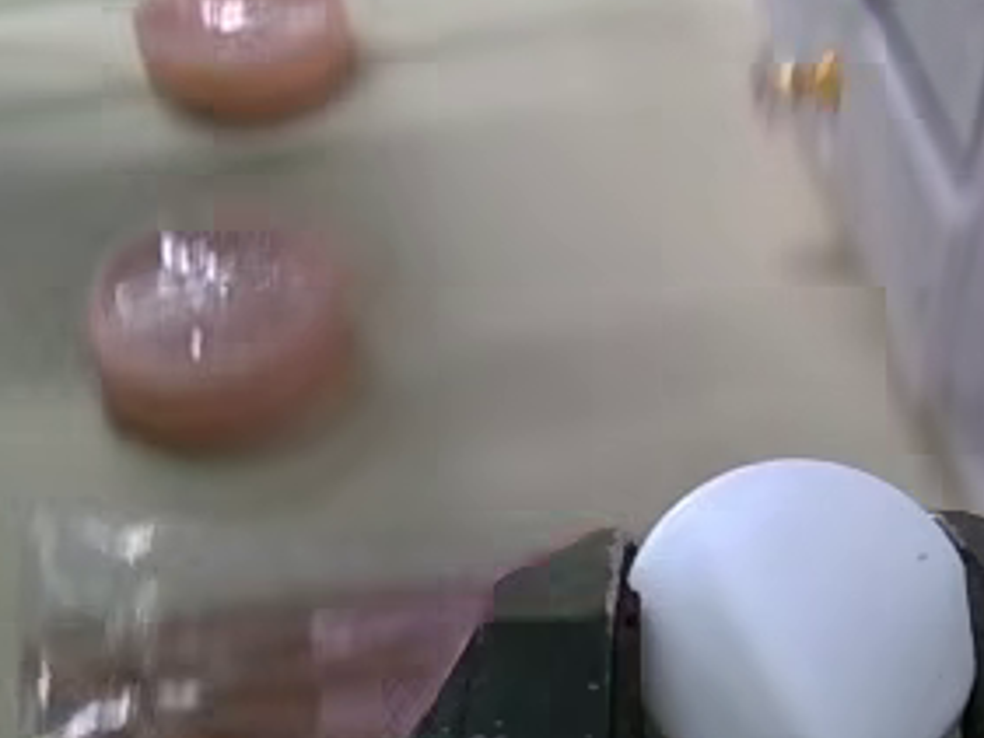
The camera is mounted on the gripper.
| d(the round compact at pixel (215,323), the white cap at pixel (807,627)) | 0.21 meters |
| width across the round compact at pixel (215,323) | 0.05 meters |
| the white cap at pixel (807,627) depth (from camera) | 0.08 meters |
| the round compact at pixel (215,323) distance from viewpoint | 0.27 meters |
